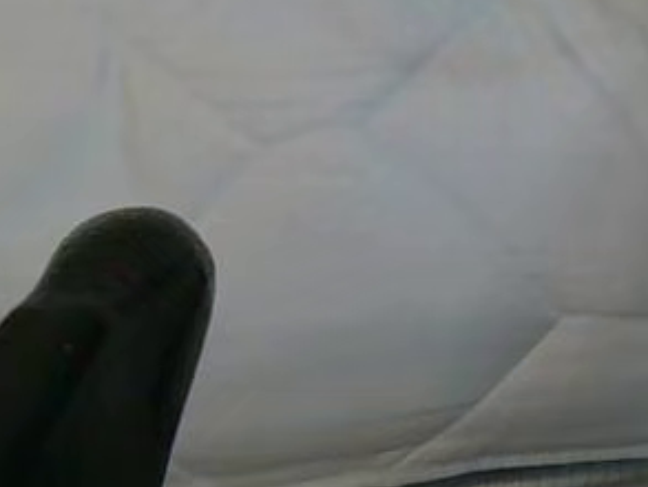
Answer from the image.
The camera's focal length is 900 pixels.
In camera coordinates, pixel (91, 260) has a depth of 8.9 centimeters.
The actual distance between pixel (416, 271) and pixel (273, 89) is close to 7.8 centimeters.
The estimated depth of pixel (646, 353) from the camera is 28.0 centimeters.
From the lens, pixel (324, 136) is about 29.0 centimeters away.
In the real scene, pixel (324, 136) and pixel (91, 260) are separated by 20.5 centimeters, point to point.
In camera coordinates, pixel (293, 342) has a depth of 27.0 centimeters.
